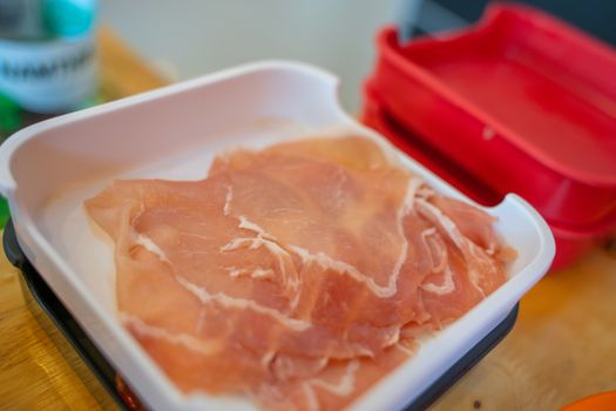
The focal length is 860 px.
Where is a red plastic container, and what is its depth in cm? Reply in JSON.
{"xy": [468, 181], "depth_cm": 48.8}
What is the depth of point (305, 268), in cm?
38.5
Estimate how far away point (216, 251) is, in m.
0.393
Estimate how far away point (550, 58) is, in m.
0.549
